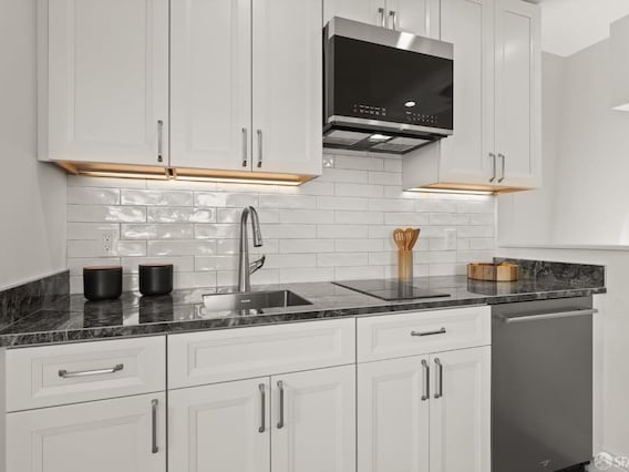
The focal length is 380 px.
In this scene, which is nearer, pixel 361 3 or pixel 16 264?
pixel 16 264

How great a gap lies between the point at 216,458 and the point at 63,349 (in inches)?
23.4

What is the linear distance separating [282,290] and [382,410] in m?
0.71

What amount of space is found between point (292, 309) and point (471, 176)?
4.26ft

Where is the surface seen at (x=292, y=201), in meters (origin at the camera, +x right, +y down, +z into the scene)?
(-0.12, -0.19, 2.05)

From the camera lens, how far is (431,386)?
5.11 feet

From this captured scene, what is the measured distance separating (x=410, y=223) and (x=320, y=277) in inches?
26.3

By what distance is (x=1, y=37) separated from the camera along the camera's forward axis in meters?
1.12

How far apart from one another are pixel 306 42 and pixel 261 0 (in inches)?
9.8

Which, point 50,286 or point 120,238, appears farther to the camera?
point 120,238

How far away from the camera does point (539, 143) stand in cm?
222

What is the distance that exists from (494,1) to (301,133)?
142 cm

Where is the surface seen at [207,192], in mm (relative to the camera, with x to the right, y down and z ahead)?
(-537, -220, 1892)

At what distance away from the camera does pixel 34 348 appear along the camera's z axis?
107 cm

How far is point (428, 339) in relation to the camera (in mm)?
1557

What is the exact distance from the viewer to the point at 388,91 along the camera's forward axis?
177cm

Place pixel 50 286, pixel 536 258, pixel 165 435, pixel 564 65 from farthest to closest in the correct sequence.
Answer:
1. pixel 564 65
2. pixel 536 258
3. pixel 50 286
4. pixel 165 435

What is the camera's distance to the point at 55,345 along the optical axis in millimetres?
1084

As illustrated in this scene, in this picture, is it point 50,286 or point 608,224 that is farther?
point 608,224

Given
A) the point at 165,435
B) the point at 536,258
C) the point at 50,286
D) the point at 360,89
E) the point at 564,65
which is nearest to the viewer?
the point at 165,435

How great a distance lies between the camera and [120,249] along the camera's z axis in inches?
69.0

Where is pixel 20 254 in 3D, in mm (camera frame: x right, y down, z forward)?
(-963, 60, 1234)

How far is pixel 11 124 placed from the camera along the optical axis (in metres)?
1.19
